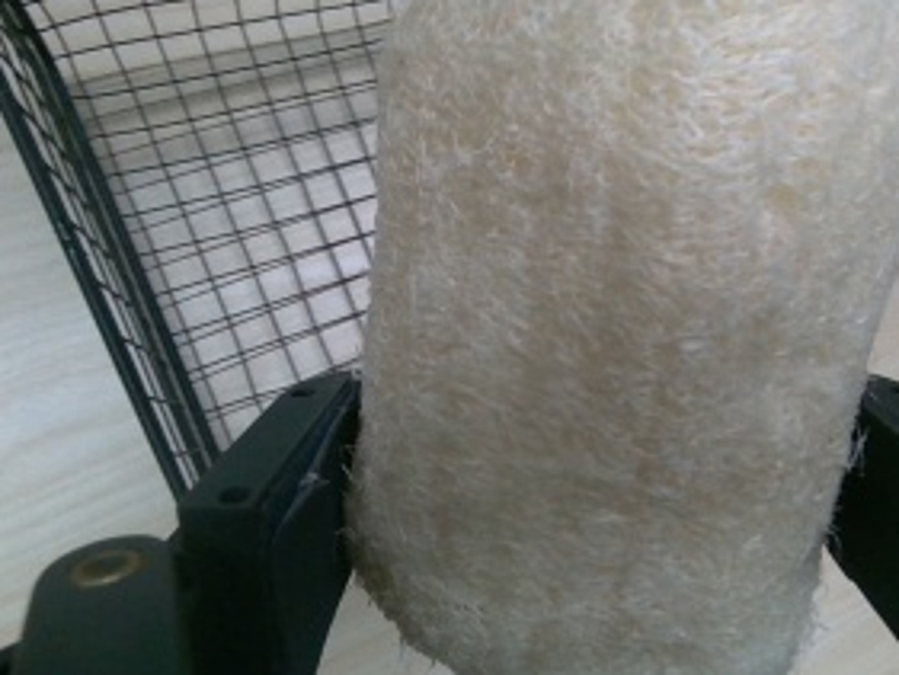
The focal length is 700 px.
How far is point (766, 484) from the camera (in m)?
0.070
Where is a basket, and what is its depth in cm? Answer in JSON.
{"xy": [187, 100], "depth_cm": 22.3}
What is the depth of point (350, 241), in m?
0.237
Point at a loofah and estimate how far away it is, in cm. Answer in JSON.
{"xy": [654, 142], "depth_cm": 5.9}
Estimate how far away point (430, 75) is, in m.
0.064
